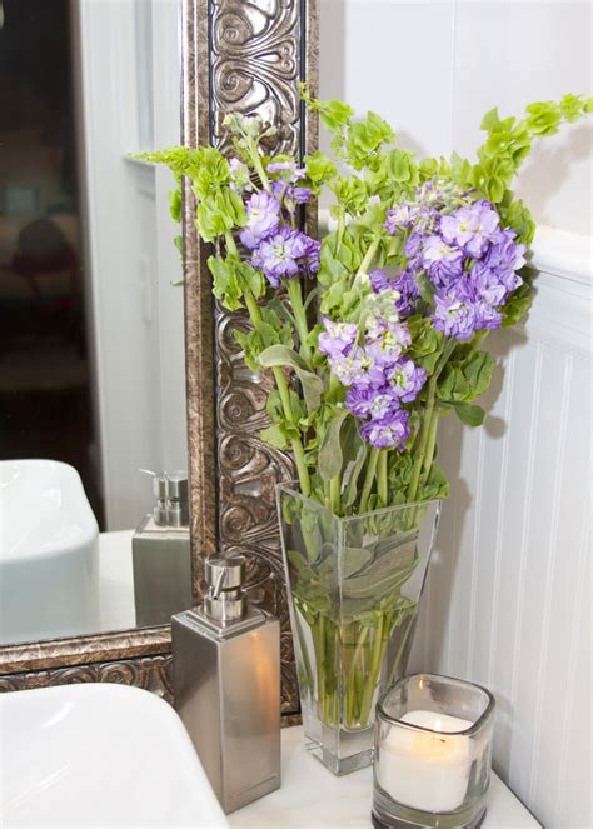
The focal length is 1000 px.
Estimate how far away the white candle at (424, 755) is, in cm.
81.7
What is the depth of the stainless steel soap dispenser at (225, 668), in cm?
86.5
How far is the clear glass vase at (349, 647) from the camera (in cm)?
88.9
